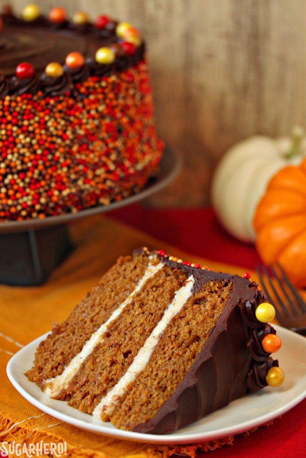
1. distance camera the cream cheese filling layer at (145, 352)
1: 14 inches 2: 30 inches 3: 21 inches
1: 14 inches
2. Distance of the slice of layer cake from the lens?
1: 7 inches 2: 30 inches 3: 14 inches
3: 14 inches
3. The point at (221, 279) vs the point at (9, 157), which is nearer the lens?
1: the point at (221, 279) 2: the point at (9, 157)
1: the point at (221, 279)
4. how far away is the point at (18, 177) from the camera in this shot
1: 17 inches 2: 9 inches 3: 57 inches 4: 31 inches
1: 17 inches
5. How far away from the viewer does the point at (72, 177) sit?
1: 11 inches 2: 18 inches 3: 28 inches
2: 18 inches
